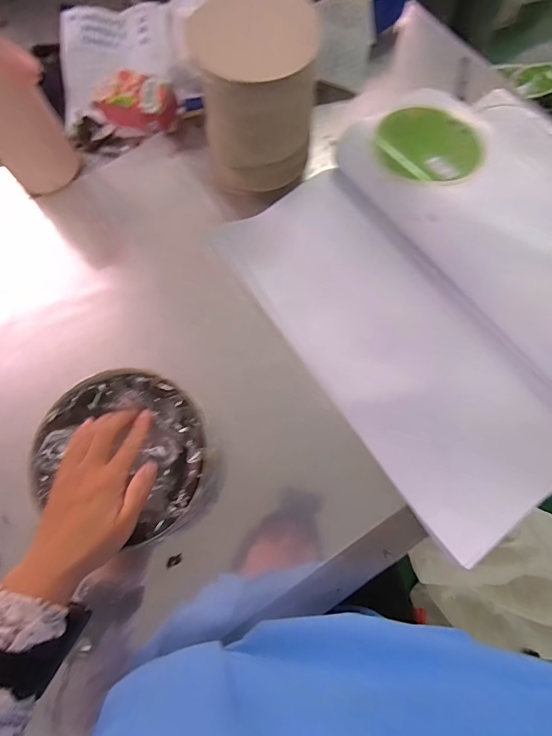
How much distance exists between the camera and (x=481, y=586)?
83.1cm

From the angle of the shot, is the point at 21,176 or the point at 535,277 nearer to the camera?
the point at 535,277

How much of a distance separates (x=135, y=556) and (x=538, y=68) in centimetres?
181.4

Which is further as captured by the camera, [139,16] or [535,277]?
[139,16]

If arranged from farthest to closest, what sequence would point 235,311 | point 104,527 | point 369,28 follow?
point 369,28 > point 235,311 > point 104,527

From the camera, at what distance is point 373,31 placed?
591 millimetres

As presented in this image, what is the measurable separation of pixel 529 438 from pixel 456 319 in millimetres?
154

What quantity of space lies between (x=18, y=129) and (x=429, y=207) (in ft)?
1.74

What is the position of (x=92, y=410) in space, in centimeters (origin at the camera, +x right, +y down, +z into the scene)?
(-19.3, 4.5, 39.8)

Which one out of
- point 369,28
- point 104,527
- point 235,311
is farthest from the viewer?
point 369,28

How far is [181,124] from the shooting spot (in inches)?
23.51

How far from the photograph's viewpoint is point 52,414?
1.279 feet

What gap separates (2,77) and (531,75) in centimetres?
158.9

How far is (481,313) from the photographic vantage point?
440 millimetres

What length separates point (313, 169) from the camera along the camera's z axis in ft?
1.85

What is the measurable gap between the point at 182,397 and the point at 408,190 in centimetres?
36.9

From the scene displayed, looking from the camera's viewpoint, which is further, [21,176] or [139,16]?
[139,16]

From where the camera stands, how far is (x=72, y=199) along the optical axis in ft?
1.98

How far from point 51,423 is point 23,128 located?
0.39 metres

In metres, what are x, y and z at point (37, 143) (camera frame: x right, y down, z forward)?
(-0.321, -0.303, 0.509)

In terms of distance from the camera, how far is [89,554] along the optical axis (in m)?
0.32

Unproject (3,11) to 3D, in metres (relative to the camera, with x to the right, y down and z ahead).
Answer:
(-0.499, -0.653, 0.691)

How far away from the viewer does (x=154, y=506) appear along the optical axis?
0.38 m
